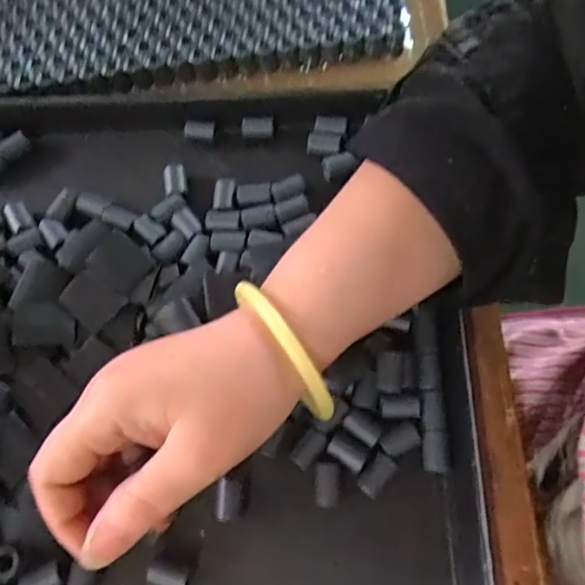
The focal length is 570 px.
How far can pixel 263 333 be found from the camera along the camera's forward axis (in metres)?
0.22

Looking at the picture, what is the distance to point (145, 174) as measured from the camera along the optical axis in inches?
14.27

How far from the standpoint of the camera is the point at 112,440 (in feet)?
0.70

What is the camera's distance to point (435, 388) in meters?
0.30

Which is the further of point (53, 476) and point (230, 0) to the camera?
point (230, 0)

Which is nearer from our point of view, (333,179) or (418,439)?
(418,439)

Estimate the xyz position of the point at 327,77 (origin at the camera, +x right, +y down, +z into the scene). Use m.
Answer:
(0.024, -0.145, 0.384)

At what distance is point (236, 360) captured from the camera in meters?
0.22

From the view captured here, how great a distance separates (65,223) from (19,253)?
0.03m

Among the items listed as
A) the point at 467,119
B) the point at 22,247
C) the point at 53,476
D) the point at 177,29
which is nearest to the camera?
the point at 53,476

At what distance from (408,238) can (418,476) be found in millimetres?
125

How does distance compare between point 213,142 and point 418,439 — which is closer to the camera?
point 418,439

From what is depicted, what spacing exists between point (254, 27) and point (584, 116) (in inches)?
8.50

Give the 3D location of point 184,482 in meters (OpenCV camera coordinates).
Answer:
(-0.040, 0.070, 0.209)

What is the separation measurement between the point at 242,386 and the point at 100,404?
2.10 inches

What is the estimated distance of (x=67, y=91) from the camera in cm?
36.7

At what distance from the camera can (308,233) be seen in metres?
0.26

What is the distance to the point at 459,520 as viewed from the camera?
27.9 centimetres

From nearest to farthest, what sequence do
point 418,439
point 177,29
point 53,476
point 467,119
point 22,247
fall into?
point 53,476, point 467,119, point 418,439, point 22,247, point 177,29

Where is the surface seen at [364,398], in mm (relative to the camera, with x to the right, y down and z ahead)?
(38, 55, 295)

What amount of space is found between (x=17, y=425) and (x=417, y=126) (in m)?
0.25

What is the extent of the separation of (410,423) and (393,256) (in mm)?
98

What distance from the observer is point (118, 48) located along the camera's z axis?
1.228 feet
